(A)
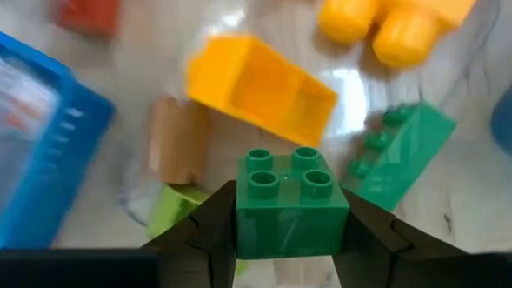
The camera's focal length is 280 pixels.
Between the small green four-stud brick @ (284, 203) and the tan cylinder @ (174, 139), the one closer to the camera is the small green four-stud brick.
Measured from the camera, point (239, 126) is 17.2 centimetres away.
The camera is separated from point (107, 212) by 18.1 centimetres.
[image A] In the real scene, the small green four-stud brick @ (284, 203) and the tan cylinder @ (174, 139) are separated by 8.6 centimetres, point to point.
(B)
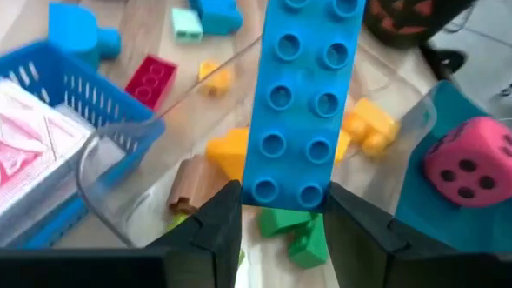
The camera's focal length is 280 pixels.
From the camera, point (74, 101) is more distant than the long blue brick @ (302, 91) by 13.4 centimetres.
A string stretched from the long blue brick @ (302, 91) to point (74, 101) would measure 21.2 centimetres.
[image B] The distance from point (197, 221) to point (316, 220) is 18.1 centimetres.
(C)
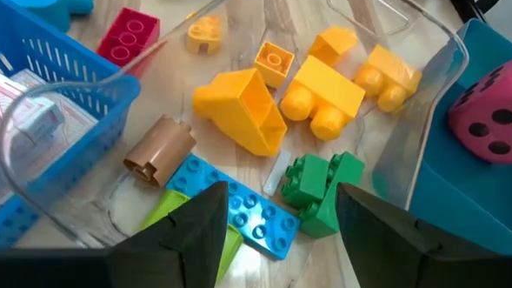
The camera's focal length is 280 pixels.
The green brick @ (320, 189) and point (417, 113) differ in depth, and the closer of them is the green brick @ (320, 189).
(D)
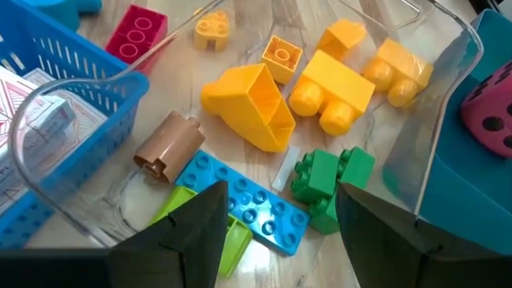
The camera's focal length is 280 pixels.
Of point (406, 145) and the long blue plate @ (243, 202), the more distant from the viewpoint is point (406, 145).
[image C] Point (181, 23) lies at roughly 27.7 centimetres from the camera.
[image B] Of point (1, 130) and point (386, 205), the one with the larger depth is point (386, 205).
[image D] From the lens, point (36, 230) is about 16.6 centimetres away.
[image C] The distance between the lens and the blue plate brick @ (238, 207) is 20.0 centimetres.
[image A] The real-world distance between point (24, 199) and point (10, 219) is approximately 1.1 centimetres.
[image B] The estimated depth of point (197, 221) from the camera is 7.1 centimetres.
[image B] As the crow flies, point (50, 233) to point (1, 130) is 6.8 centimetres.
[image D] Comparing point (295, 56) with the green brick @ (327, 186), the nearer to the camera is the green brick @ (327, 186).
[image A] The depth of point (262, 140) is 17.0 centimetres.
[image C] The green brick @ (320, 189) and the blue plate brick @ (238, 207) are 6.0 centimetres apart.
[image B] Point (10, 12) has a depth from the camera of 27.7 centimetres.
